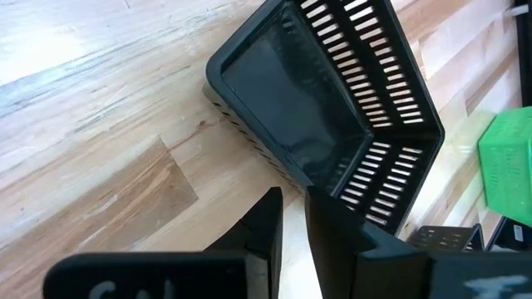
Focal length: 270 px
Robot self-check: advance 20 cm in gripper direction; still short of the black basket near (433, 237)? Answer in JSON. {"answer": false}
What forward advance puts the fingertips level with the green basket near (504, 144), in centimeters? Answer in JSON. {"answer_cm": 23}
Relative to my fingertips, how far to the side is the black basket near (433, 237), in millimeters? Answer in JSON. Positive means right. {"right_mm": 158}
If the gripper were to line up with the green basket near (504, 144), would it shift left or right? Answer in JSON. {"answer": "right"}
